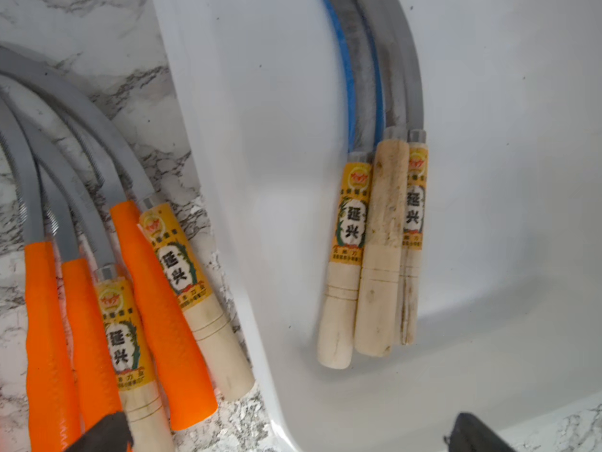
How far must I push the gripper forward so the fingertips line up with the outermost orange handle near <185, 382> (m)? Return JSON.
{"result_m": 0.089}

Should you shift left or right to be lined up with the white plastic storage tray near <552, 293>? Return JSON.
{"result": "right"}

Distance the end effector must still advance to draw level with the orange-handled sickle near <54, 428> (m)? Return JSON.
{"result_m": 0.072}

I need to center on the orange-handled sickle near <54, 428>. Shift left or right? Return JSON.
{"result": "left"}

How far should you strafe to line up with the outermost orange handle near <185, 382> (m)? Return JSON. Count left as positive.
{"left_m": 0.062}

